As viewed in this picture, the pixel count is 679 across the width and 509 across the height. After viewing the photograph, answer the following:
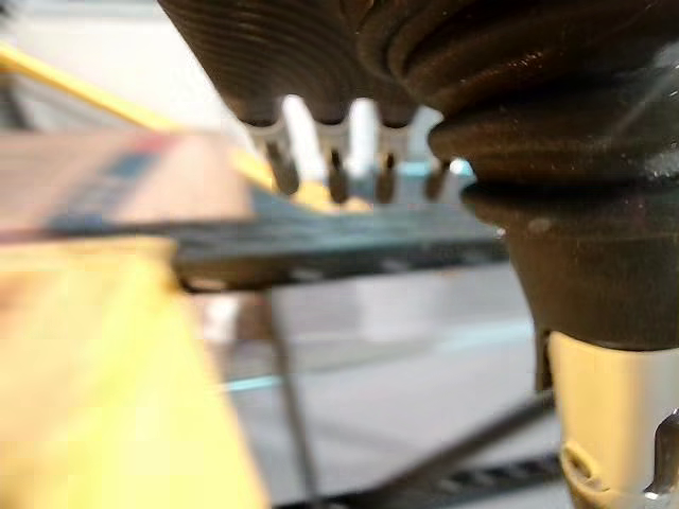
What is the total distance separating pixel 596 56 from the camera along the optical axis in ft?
0.174

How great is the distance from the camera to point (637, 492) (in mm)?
89

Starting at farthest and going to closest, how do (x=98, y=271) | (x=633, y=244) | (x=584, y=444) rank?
(x=98, y=271) → (x=584, y=444) → (x=633, y=244)

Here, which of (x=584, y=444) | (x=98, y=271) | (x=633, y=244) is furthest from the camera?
(x=98, y=271)

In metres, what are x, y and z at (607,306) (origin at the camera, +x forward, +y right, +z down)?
(0.061, 0.049, 0.008)

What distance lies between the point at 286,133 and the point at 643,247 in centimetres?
11.4

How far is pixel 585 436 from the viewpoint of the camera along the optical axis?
3.45 inches

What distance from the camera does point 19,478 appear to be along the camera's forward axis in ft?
0.250

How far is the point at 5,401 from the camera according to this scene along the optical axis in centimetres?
8.9

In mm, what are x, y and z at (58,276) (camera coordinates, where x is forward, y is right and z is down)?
(124, -113, 5)

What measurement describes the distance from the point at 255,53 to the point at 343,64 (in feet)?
0.068

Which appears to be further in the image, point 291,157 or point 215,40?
point 291,157

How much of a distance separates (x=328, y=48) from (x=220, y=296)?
0.114 m

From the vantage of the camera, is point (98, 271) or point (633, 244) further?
point (98, 271)

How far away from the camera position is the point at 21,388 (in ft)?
0.303

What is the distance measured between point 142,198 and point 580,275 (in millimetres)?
441

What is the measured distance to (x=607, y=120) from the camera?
0.054m

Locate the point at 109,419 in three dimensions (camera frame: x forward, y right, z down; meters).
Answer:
(0.095, -0.071, 0.046)

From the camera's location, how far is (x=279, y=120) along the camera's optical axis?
109 millimetres

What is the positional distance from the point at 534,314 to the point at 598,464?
52mm

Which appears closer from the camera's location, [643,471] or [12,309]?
[643,471]

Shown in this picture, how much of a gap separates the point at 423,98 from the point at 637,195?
44mm

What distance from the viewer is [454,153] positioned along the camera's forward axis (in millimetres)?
73
